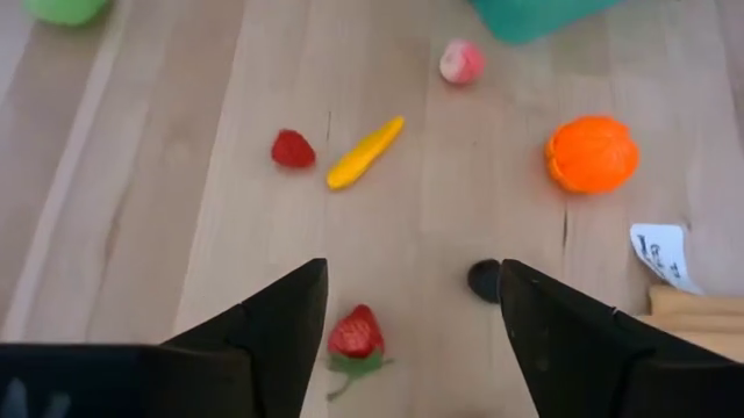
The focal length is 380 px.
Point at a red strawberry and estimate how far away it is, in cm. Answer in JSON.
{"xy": [293, 155], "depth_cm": 23.3}
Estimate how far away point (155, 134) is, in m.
0.243
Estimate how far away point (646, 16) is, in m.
0.311
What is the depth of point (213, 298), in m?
0.213
